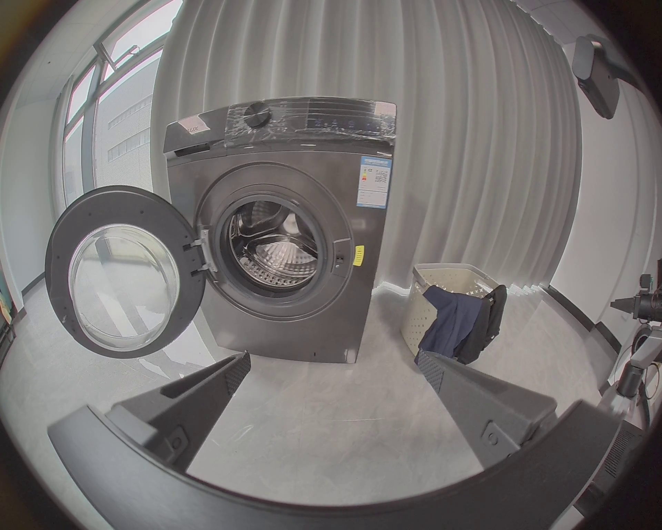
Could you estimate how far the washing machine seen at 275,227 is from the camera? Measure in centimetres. 72.1 cm
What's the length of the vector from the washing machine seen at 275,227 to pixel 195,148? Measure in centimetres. 42.6 cm
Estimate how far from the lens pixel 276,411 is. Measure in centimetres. 48.0 cm
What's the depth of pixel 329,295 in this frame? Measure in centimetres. 51.0 cm
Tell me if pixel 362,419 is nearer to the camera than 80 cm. Yes
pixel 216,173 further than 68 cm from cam No
